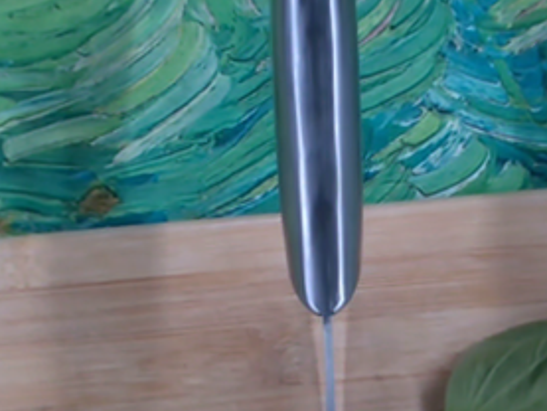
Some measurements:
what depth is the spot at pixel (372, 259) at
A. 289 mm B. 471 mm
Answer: A
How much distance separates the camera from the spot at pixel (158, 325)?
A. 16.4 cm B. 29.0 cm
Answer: B
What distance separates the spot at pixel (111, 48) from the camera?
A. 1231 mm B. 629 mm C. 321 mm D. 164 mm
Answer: C
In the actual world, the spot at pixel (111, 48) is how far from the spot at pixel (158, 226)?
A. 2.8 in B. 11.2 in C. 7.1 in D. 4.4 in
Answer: A
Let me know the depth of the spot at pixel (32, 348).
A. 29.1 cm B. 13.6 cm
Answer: A
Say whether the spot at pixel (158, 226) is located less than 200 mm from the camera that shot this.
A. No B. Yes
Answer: A
